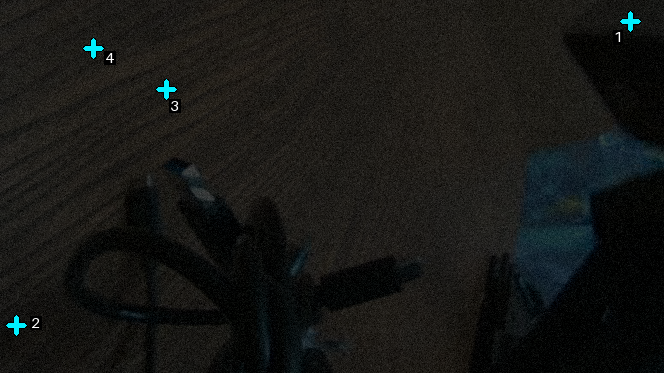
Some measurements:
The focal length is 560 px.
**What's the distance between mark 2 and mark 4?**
11.9 cm.

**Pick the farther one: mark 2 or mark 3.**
Mark 3.

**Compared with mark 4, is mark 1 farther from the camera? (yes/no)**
No.

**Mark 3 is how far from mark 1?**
20.0 cm.

